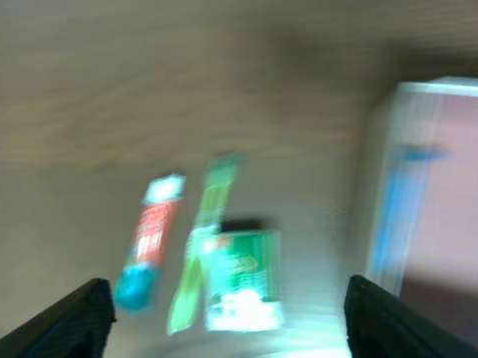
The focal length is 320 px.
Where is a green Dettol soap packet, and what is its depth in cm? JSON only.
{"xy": [243, 308], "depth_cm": 29.0}
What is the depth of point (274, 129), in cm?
31.5
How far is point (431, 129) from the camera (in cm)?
28.2
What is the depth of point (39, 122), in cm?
38.0
